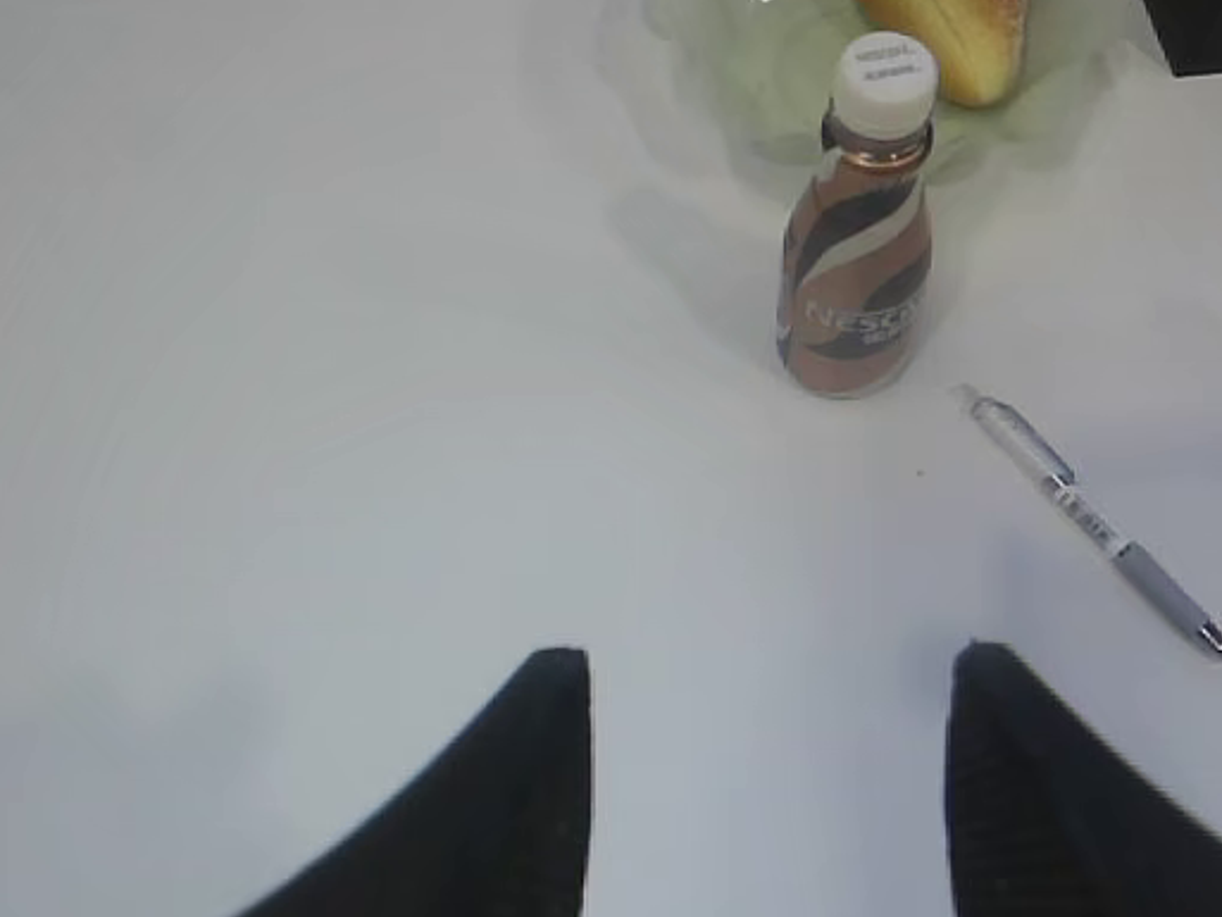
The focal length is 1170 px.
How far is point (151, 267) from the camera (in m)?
0.519
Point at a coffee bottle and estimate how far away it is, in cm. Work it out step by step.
Location: (858, 227)
Opposite edges: (796, 209), (927, 221)
Apparent span = √((927 − 796)² + (221 − 209)²) = 132 px
Actual span ≈ 4.6 cm
Depth = focal length × actual span ÷ apparent span = 1170 × 4.6 ÷ 132 = 40.8 cm
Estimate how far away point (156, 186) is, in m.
0.541
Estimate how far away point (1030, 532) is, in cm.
46.3
